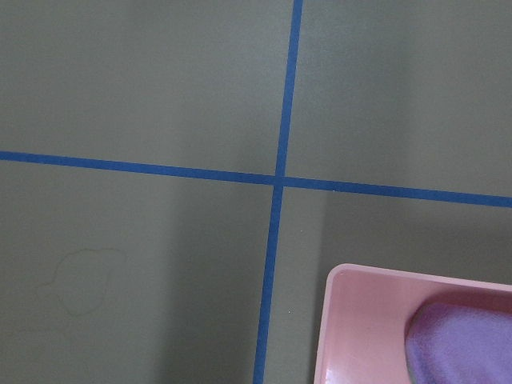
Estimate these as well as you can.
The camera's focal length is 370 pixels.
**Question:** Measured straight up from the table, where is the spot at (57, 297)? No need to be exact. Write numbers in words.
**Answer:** zero centimetres

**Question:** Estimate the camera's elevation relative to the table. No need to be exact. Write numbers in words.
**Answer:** thirty-eight centimetres

